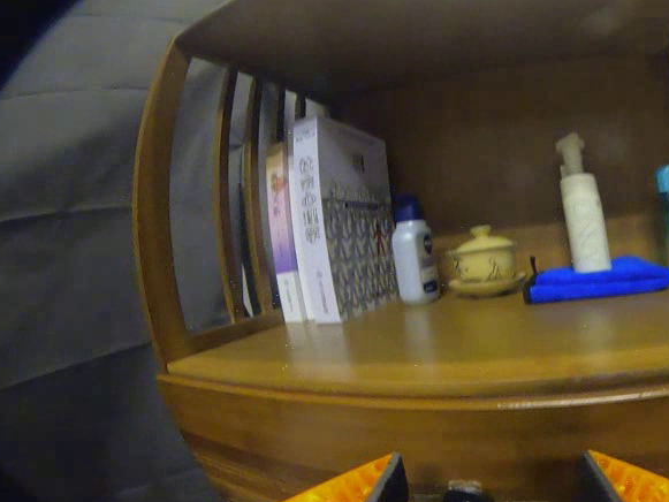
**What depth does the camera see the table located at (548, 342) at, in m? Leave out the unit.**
0.183

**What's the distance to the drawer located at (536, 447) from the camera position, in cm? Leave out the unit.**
12.9

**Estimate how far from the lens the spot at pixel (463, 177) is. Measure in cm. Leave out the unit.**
50.7

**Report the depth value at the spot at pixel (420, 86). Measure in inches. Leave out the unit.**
21.5

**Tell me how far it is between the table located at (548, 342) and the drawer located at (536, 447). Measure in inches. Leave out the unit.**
3.1

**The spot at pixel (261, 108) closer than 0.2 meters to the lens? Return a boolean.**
False

